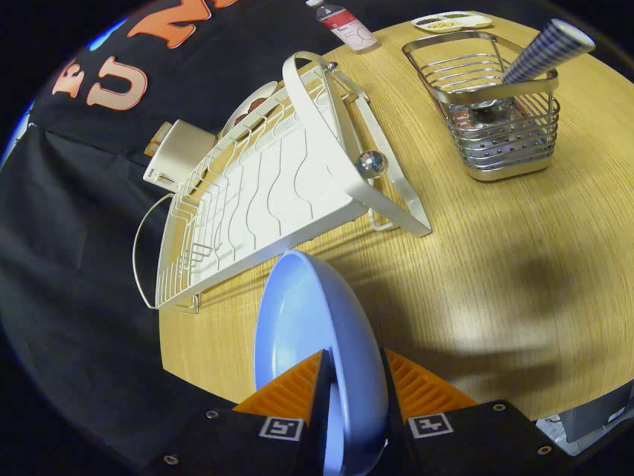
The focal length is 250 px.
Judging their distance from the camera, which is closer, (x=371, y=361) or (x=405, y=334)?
(x=371, y=361)

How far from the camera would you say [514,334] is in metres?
0.107

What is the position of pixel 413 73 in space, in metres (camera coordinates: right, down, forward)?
(0.116, -0.255, 0.243)

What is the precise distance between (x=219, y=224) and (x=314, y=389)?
35.2 cm

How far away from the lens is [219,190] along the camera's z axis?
17.27 inches

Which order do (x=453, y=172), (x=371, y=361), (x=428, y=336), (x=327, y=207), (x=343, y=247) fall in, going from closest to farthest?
(x=371, y=361) < (x=428, y=336) < (x=453, y=172) < (x=343, y=247) < (x=327, y=207)

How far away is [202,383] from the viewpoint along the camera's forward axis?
1.137ft

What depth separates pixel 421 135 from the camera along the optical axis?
0.670 feet

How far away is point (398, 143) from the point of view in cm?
21.8

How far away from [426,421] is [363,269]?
14.9 cm

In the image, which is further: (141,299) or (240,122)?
(141,299)

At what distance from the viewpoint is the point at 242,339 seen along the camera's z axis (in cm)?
28.5

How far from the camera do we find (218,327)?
33.4 centimetres

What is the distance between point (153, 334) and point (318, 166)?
1103mm

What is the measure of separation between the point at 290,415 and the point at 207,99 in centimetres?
88.6

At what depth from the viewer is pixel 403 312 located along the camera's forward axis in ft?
0.541

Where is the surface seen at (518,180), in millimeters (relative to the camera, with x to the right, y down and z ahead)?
(142, -51, 133)

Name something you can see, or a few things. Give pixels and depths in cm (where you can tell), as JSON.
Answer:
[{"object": "checked-handle spoon", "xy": [544, 53]}, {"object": "wooden table", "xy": [541, 273], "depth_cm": 10.7}, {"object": "white dish rack", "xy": [264, 189], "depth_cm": 34.1}, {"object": "wire basket", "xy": [502, 113]}, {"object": "pale blue plate", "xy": [311, 326]}]
